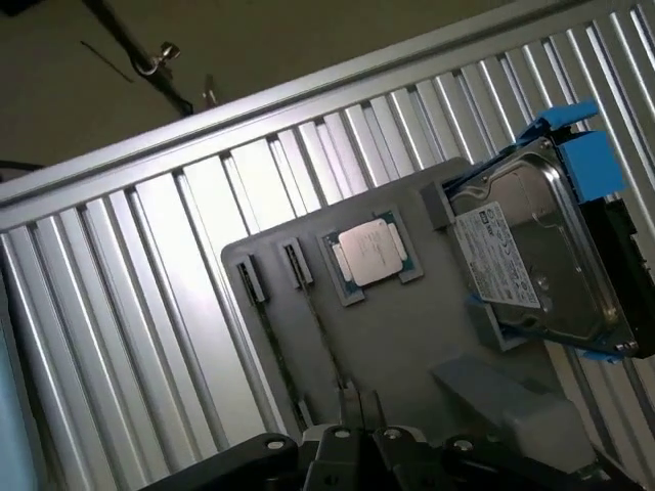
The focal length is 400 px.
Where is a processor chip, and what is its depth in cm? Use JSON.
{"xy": [374, 260], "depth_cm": 29.6}
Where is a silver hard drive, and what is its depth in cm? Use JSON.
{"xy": [530, 256], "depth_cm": 20.3}
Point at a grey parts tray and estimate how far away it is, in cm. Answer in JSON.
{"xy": [394, 327], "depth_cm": 30.6}
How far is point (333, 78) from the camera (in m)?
0.324
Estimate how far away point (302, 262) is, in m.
0.284
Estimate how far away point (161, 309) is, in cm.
30.8
